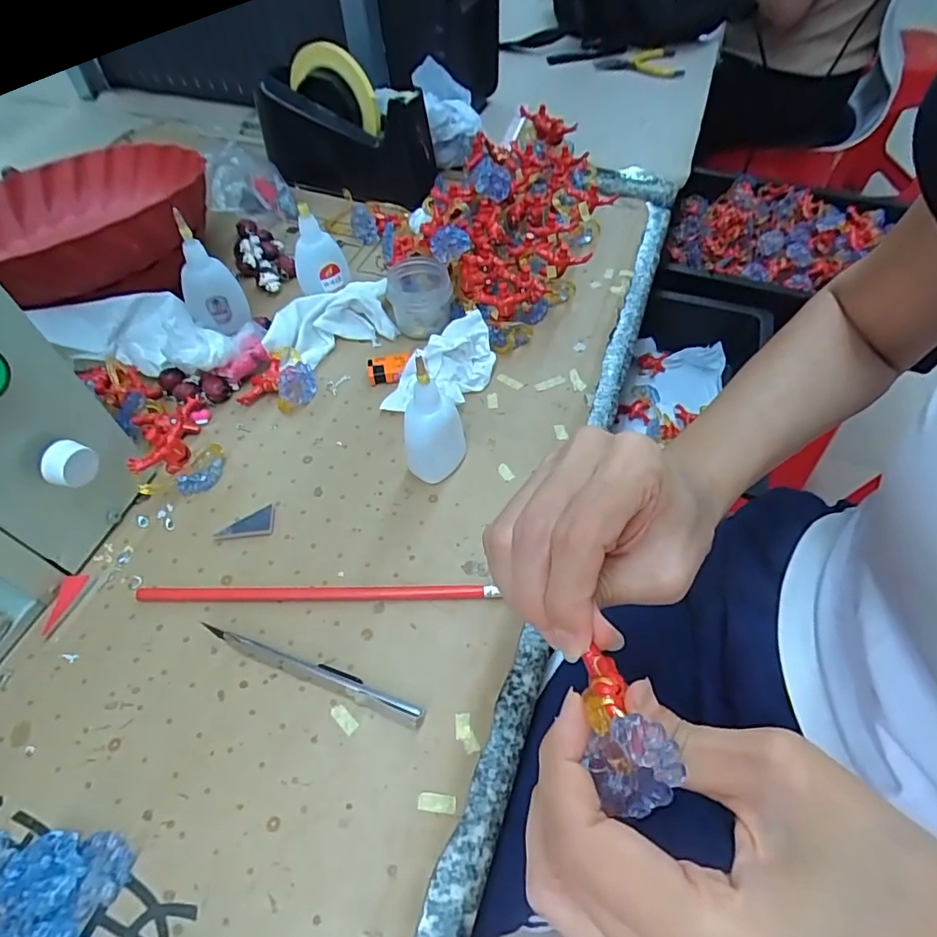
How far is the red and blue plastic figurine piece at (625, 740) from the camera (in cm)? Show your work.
Edges: (590, 646), (661, 808)
Actual span parallel to the image plane ≈ 5.6 cm
Apparent span = √((661 − 590)² + (808 − 646)²) = 177 px
Focal length ≈ 550 px
Depth = focal length × actual span / apparent span = 550 × 5.6 / 177 = 17.4 cm
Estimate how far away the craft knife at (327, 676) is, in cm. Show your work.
Edges: (203, 624), (423, 719)
Actual span parallel to the image plane ≈ 13.4 cm
Apparent span = √((423 − 203)² + (719 − 624)²) = 240 px
Depth = focal length × actual span / apparent span = 550 × 13.4 / 240 = 30.7 cm
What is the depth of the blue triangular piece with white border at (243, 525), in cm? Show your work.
Edges: (216, 539), (275, 510)
Actual span parallel to the image plane ≈ 4.4 cm
Apparent span = √((275 − 216)² + (539 − 510)²) = 66 px
Depth = focal length × actual span / apparent span = 550 × 4.4 / 66 = 36.7 cm
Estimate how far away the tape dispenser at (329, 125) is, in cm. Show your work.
Edges: (259, 122), (428, 123)
Actual span parallel to the image plane ≈ 17.9 cm
Apparent span = √((428 − 259)² + (123 − 122)²) = 169 px
Depth = focal length × actual span / apparent span = 550 × 17.9 / 169 = 58.3 cm
